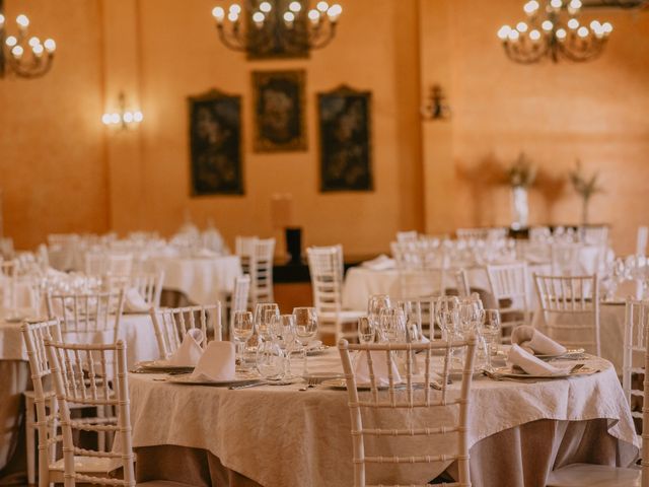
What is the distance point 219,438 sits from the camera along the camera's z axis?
3.75 metres

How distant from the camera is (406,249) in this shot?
34.7ft

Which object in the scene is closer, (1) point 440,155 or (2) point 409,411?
(2) point 409,411

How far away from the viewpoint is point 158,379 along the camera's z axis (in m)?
4.05

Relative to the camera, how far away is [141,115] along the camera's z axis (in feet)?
51.2

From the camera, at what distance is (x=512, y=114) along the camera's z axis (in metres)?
15.7

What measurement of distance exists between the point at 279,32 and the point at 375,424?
7.46m

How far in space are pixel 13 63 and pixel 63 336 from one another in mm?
7313

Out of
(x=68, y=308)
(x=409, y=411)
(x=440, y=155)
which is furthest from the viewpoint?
(x=440, y=155)

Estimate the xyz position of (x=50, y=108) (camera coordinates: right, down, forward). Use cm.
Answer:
(-388, -192, 1573)

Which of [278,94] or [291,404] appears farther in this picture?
[278,94]

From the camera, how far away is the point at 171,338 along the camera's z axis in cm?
486

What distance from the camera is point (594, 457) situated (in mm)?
4066

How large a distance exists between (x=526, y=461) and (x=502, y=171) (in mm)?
12150

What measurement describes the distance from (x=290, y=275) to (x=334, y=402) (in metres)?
10.4

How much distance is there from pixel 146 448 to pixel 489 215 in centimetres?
1194

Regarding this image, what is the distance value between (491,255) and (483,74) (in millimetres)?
5749

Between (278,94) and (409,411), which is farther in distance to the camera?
(278,94)

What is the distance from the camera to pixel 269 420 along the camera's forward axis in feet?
12.0

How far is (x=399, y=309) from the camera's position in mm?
4125

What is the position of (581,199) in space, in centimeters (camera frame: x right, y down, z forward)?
(361, -62, 1562)

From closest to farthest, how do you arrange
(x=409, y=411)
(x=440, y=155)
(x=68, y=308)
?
(x=409, y=411), (x=68, y=308), (x=440, y=155)

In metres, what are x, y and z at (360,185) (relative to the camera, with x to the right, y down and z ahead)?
(0.51, -0.82, 15.69)
